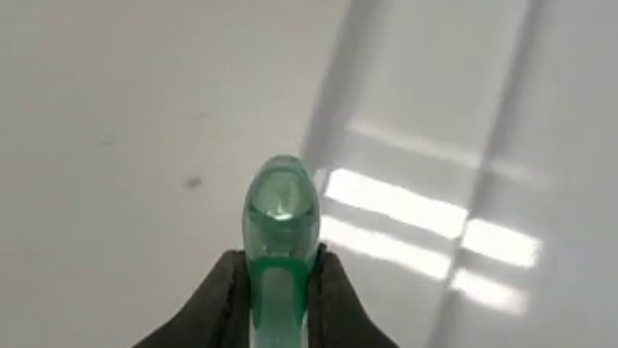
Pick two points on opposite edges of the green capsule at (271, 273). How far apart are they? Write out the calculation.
True size ~ 1.0 cm
Edges: (250, 273), (309, 273)
Size in the image = 309 - 250 = 59 px
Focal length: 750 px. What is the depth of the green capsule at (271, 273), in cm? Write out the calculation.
Distance = focal length * true size / size in the image = 750 * 1.0 / 59 = 12.7 cm
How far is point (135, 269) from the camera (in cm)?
39.5
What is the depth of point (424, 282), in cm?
36.6
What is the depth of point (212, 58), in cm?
40.8
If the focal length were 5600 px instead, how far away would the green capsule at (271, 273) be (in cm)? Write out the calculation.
Distance = focal length * true size / size in the image = 5600 * 1.0 / 59 = 94.9 cm
